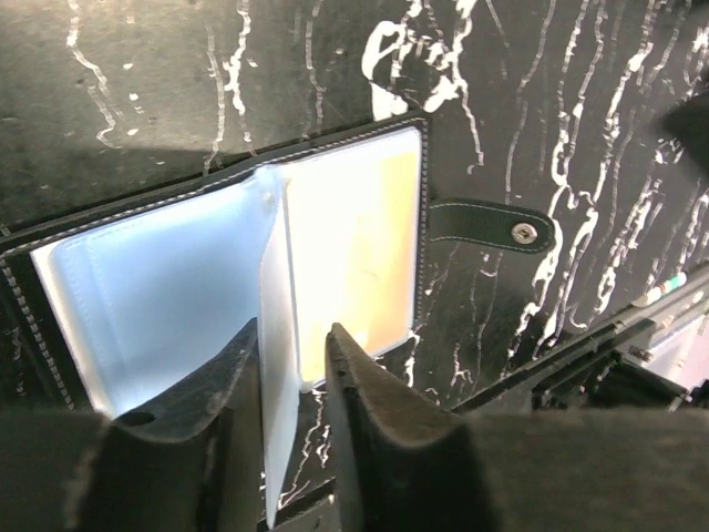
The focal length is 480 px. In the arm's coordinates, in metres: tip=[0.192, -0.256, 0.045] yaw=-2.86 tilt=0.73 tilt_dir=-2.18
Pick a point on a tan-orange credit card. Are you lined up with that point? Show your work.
Tan-orange credit card: at (362, 249)
Going straight down, the gripper lands at: (266, 305)
Offset right in the image ≈ 0.045 m
Offset up in the image ≈ 0.008 m
Image right, in the arm's axes = (cos(yaw), sin(yaw)) = (cos(-2.86), sin(-2.86)) = (-0.961, -0.278)
Image up, in the arm's axes = (-sin(yaw), cos(yaw)) = (0.278, -0.961)
Move = offset right × image right + offset up × image up = 0.045 × (-0.961, -0.278) + 0.008 × (0.278, -0.961) = (-0.041, -0.020) m
New position = tip + move = (0.192, -0.256) + (-0.041, -0.020) = (0.151, -0.276) m
Distance to move = √((-0.041)² + (-0.020)²) = 0.046 m
Lined up (within 0.02 m)? 0.046 ≥ 0.02, so no
